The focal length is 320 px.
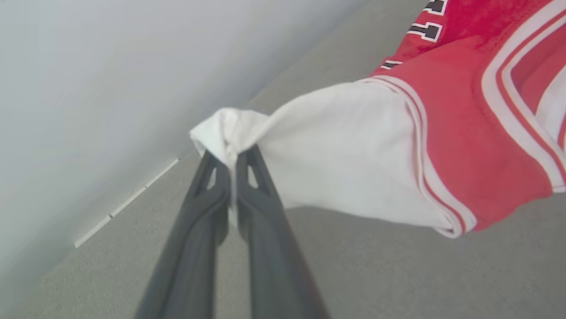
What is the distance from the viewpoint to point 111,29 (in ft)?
1.31

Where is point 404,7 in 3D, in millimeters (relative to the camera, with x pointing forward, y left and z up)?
(535, -203, 256)

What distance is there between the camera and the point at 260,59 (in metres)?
0.62

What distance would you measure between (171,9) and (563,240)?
54.7 centimetres

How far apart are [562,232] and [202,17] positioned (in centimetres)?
52.4

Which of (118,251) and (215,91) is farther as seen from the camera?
(215,91)

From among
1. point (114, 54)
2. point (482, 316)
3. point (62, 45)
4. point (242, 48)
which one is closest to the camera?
point (482, 316)

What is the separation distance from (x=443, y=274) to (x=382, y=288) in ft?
0.21

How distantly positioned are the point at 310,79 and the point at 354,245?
25.0 cm

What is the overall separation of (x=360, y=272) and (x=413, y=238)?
0.07 meters

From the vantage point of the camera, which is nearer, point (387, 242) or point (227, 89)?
point (387, 242)

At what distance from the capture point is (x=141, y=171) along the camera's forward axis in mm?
511

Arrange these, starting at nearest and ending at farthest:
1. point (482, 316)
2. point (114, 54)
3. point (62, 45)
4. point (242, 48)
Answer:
point (482, 316)
point (62, 45)
point (114, 54)
point (242, 48)

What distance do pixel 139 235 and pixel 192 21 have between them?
32.4cm

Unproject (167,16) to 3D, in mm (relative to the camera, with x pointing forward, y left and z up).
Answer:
(439, 173, 212)

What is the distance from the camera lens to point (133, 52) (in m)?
0.45

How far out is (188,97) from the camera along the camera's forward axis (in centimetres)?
56.5

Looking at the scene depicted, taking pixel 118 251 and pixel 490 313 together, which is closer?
pixel 490 313

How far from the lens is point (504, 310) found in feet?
1.09

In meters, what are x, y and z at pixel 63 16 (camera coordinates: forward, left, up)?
(0.349, 0.274, 0.177)

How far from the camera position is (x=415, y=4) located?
538mm

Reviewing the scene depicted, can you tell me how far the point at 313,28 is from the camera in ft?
2.14

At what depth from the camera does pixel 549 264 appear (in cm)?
34.6
